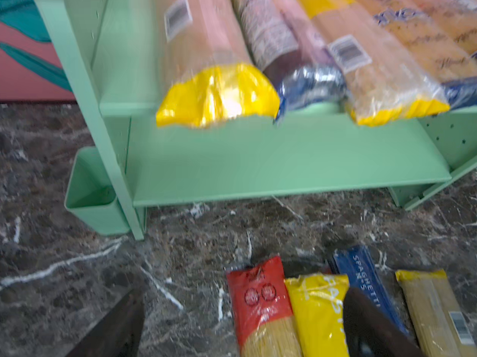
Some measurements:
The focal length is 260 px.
Spin the picture a full turn in its own plane. Which side of the yellow pack seen at [316, 291] is the yellow-ended pack seen at [394, 91] on then, left or right?
Right.
If a ripple spread out evenly in all directions from the camera, which object would it pass first, the yellow pack seen at [316, 291] or the yellow-ended pack seen at [394, 91]?
The yellow-ended pack.
Would the yellow pack seen at [316, 291] need a longer hook than the yellow-ended pack seen at [394, 91] to pull it in to the camera?
Yes.
From the camera's view, does putting your hand on the right side of the yellow pack seen at [316, 291] and pushing move the yellow pack seen at [316, 291] toward the yellow-ended pack seen at [394, 91]?
No.
